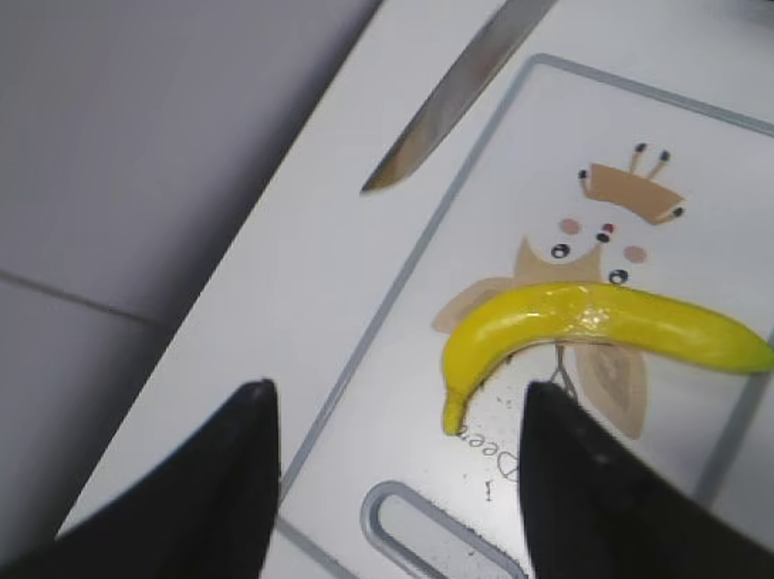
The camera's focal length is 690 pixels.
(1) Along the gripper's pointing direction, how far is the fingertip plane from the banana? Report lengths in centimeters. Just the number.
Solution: 25.1
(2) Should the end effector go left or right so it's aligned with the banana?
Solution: right
